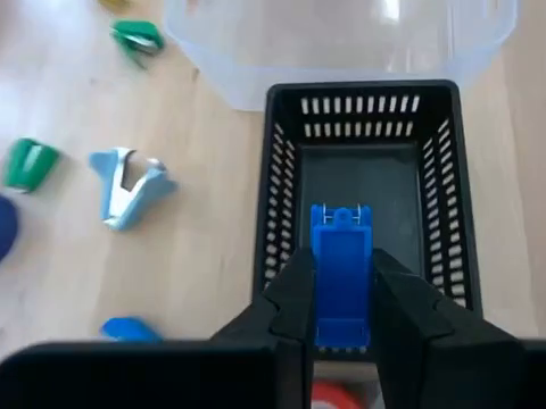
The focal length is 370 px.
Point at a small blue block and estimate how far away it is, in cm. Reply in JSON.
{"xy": [340, 225], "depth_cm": 9.7}
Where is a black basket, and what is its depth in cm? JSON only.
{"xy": [363, 138], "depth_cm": 25.7}
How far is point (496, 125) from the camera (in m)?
0.263
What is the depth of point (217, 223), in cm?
25.8
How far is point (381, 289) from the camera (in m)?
0.083
